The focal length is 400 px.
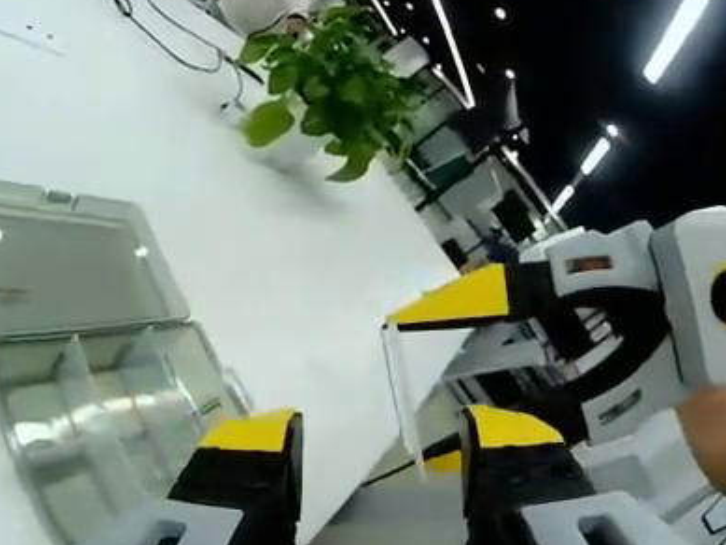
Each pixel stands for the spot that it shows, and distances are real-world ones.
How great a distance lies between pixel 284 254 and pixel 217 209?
0.392ft

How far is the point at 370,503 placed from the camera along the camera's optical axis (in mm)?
337

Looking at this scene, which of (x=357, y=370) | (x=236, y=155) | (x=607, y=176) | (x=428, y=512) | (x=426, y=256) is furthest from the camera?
(x=607, y=176)

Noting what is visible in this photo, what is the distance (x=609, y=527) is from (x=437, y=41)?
6054mm

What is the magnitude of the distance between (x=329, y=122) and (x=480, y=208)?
4.610 metres

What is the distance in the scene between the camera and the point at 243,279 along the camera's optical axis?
1.402 ft

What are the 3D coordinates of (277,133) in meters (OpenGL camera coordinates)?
(-0.143, 0.226, -0.607)

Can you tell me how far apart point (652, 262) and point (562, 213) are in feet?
19.661

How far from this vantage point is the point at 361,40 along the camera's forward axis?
2.009 ft

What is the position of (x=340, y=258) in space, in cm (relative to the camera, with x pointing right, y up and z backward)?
(-4.0, 2.5, -70.9)

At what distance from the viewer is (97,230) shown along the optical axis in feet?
0.820

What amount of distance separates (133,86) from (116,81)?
0.032m

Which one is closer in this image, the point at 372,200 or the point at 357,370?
the point at 357,370

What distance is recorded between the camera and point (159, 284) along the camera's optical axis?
0.901ft

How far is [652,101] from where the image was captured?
8.521 ft

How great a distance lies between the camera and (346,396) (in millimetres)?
454

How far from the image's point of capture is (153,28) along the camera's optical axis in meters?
0.572

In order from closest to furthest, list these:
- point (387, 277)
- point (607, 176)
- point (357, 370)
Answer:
point (357, 370)
point (387, 277)
point (607, 176)

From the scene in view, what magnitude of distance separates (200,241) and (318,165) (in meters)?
0.612

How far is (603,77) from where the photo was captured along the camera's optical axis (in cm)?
301.7

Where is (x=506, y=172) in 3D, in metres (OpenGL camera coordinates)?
(2.074, 1.421, -5.281)

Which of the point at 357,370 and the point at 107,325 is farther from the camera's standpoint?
the point at 357,370

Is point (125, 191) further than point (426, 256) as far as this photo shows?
No
